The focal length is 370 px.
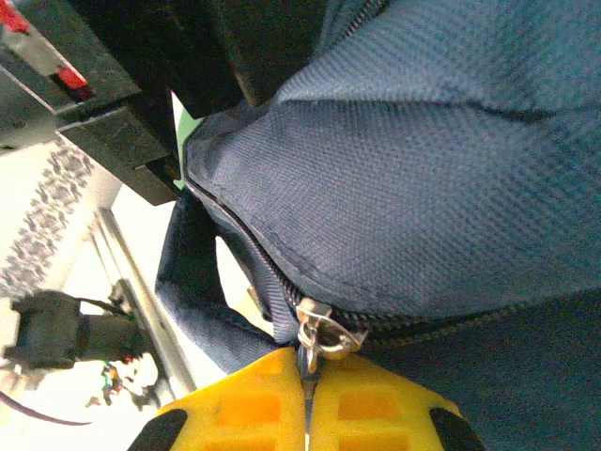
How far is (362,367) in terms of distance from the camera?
0.258 ft

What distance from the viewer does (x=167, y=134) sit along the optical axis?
0.304ft

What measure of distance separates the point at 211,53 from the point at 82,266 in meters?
0.71

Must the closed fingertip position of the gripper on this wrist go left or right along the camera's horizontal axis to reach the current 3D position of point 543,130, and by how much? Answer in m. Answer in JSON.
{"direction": "right", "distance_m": 0.029}

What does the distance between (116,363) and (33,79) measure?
1.724 ft

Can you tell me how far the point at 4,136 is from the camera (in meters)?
0.10

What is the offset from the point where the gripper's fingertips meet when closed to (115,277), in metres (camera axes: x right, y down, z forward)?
(-0.292, 0.041, 0.487)

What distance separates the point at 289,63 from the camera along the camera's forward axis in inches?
3.92

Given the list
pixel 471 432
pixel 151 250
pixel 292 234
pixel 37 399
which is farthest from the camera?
pixel 37 399

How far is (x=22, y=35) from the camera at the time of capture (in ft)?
0.21

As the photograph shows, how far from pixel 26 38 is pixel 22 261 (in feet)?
2.48

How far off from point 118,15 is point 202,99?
42 mm

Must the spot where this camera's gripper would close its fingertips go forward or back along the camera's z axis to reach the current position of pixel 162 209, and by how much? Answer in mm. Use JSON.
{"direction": "forward", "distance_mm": 435}

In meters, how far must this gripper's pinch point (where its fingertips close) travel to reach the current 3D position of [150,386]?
0.43

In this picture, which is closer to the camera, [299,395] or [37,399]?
[299,395]

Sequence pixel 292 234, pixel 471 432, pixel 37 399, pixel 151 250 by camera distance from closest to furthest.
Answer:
pixel 471 432
pixel 292 234
pixel 151 250
pixel 37 399

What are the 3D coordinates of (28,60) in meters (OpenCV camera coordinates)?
(-0.050, -0.031, 0.067)

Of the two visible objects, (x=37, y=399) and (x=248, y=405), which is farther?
(x=37, y=399)

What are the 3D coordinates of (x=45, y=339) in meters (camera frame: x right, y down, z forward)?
(-0.275, 0.119, 0.394)

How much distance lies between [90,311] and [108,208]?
22.1 centimetres

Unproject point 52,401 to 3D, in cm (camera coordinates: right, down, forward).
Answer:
(-43.6, 30.2, 64.1)

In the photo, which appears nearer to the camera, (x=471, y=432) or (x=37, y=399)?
(x=471, y=432)

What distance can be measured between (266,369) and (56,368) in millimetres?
443

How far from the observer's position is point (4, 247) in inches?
24.91

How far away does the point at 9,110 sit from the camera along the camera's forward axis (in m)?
0.10

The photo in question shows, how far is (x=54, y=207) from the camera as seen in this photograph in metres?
0.66

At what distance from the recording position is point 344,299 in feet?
0.24
